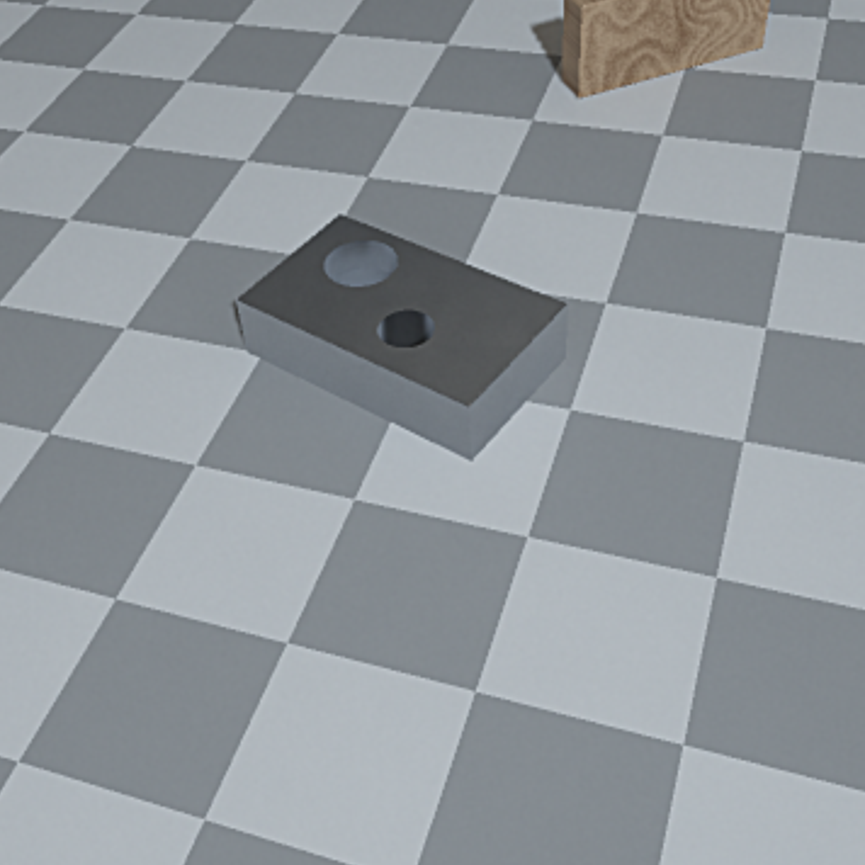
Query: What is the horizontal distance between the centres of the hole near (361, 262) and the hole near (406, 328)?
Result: 3.1 centimeters
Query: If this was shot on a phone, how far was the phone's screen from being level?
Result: 44 degrees
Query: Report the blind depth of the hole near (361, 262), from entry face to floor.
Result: 1.0 centimeters
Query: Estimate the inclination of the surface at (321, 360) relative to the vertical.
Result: 0 degrees
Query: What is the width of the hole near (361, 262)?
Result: 2.0 centimeters
